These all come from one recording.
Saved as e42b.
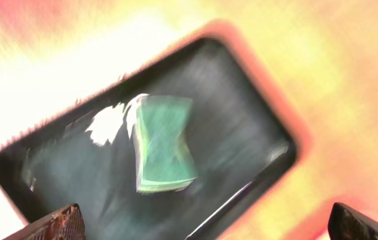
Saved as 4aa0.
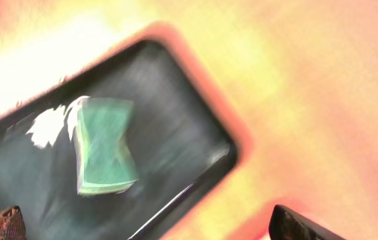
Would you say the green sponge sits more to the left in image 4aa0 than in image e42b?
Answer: yes
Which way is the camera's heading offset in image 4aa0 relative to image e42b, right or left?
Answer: right
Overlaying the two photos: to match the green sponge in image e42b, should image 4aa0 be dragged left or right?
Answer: right
